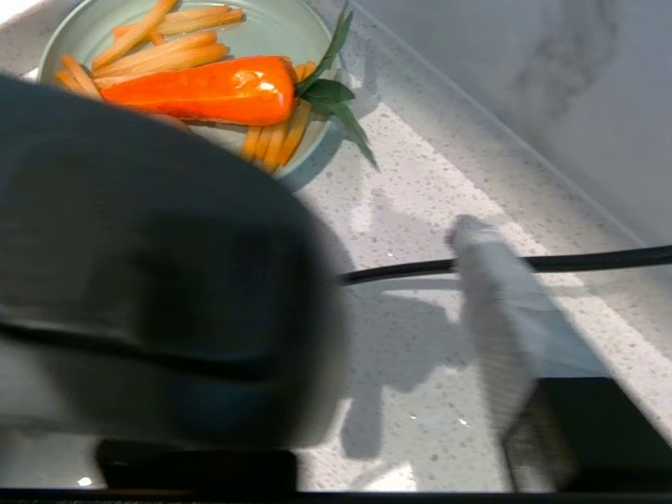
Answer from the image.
Distance between the spot at pixel (661,274) and the spot at pixel (662,61) please
[mm]
=> Roughly 128 mm in a straight line.
Distance between the spot at pixel (607,187) and the spot at pixel (549,147) please
[mm]
=> Roughly 40 mm in a straight line.
Distance between the spot at pixel (336,478) and the spot at pixel (361,428) please
[mm]
=> Roughly 31 mm in a straight line.
Find the distance between the spot at pixel (336,478) and the camera. [mm]
=> I'd estimate 252 mm.
Camera distance of the spot at pixel (661,274)? [mm]
=> Roughly 271 mm from the viewpoint.
